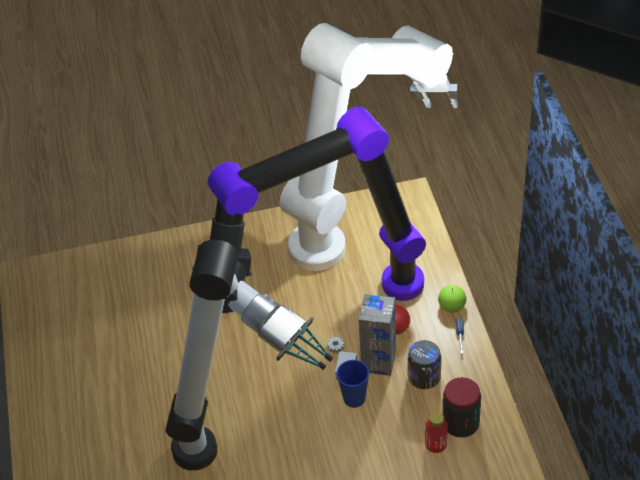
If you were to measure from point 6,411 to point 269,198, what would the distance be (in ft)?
4.863

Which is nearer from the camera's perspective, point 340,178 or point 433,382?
point 433,382

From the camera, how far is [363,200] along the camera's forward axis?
10.730 feet

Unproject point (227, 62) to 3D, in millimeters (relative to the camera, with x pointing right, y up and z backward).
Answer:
(-335, 643, -4613)

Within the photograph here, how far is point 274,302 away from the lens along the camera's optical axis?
2.497 meters

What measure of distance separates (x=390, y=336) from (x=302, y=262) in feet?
1.313

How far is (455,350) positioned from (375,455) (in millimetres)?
336

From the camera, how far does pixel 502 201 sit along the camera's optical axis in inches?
160.65

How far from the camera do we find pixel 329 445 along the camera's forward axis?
9.140 ft

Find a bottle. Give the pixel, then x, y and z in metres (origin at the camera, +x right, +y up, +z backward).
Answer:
(436, 433), at (0.247, -0.411, -2.704)

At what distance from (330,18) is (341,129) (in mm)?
2208

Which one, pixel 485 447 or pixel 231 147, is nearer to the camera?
pixel 485 447

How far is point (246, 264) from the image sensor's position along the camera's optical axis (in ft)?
8.869

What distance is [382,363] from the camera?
2.870 metres

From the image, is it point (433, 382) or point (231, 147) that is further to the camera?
point (231, 147)

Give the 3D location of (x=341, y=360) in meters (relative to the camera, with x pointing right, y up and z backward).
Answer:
(0.049, -0.274, -2.899)

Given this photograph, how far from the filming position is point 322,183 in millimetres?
2960

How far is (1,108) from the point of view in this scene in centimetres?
451.5
